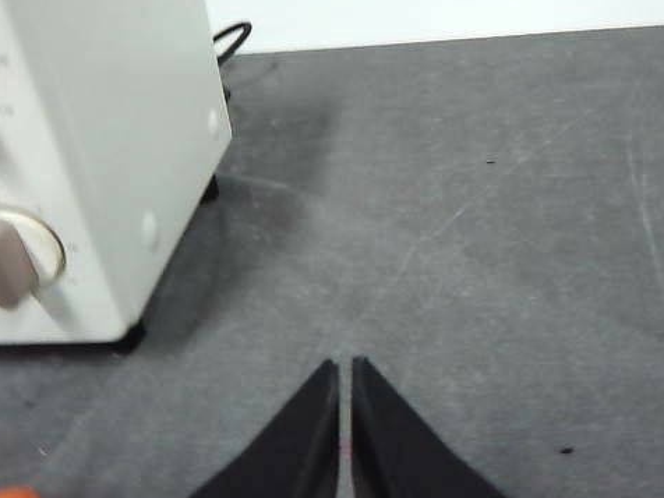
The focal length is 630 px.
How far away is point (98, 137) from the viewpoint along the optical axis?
0.254m

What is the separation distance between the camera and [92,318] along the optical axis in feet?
0.908

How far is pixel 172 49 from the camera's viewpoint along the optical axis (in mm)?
336

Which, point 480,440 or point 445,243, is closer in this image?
point 480,440

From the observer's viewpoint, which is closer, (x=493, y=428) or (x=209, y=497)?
(x=209, y=497)

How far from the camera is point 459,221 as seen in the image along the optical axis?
1.272 feet

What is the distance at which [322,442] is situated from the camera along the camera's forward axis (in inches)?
3.69

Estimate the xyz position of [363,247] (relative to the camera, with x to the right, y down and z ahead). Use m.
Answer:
(0.019, -0.001, 0.374)

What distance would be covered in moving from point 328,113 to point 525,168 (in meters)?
0.188

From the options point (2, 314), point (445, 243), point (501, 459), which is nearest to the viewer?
point (501, 459)

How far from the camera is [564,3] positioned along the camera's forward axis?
0.651m

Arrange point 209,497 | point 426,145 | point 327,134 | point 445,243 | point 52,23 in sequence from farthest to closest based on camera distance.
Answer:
point 327,134 > point 426,145 > point 445,243 > point 52,23 > point 209,497

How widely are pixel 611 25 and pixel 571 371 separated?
0.517 metres

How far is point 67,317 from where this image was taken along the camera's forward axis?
0.277 metres

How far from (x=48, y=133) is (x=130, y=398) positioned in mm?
129

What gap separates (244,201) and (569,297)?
0.723 feet

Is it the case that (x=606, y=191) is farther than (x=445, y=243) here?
Yes

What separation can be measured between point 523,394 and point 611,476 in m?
0.047

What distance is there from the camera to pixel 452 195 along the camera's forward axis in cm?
41.2

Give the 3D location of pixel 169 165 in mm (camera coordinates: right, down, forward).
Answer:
(-85, -44, 330)

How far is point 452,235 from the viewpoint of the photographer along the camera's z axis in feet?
1.231

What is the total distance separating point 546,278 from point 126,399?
0.219 m

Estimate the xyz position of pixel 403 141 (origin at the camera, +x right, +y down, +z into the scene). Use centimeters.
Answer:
(5.6, -8.4, 48.7)
